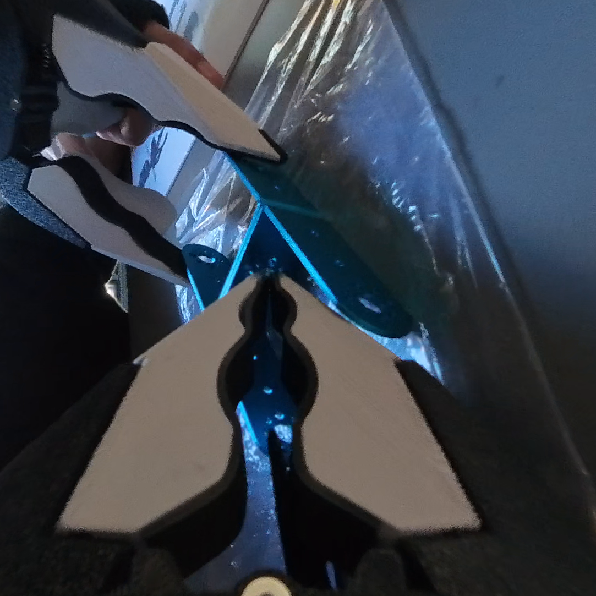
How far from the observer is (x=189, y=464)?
7.0 cm

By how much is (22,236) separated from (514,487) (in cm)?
44.8

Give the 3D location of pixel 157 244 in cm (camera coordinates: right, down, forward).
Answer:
(-6.8, -2.5, 20.8)

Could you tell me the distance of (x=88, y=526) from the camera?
0.198ft

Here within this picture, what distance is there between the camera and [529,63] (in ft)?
0.346

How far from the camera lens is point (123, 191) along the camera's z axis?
0.745ft

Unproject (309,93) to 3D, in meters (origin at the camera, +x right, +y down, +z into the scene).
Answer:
(0.003, -0.080, 0.180)

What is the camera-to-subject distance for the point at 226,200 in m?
0.232

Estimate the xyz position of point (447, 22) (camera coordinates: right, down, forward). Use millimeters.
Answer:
(39, -74, 127)

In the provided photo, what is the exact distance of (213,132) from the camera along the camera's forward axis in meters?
0.172

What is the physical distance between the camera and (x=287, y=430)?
5.49 inches

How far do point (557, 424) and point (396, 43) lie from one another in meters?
0.116

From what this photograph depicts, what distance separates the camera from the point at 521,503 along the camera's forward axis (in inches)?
2.66

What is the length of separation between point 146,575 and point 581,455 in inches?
3.12

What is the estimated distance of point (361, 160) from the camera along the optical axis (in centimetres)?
14.9
